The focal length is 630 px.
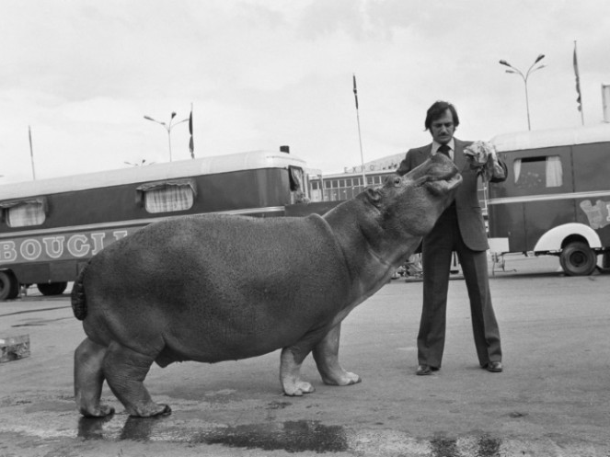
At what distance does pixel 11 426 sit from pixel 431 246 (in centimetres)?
307

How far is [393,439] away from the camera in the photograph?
122 inches

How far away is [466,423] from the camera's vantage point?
3.28 meters

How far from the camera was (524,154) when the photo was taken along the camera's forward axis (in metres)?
12.9

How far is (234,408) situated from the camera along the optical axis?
12.7 feet

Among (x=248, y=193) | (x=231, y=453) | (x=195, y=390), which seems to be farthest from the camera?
(x=248, y=193)

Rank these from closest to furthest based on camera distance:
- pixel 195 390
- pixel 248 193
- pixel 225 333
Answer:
pixel 225 333 → pixel 195 390 → pixel 248 193

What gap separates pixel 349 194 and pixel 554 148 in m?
7.12

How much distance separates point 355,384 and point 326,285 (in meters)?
0.95

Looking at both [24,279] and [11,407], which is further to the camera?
[24,279]

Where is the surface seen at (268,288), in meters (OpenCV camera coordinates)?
(-0.21, 0.35, 3.63)

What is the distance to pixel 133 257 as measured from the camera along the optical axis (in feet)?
11.7

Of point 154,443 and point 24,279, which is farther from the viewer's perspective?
point 24,279

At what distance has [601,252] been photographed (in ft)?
42.5

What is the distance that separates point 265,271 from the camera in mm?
3635

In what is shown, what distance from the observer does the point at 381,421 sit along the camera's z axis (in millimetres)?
3409

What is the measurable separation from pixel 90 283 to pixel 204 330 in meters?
0.73

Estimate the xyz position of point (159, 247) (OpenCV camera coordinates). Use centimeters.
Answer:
(-83, 11, 358)

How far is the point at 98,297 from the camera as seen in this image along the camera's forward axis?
3628 millimetres

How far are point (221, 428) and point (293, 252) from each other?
3.53 ft

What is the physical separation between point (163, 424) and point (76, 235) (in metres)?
12.6

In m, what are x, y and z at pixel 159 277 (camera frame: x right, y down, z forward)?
(-0.82, 0.27, 3.53)

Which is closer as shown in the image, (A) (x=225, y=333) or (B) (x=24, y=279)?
(A) (x=225, y=333)
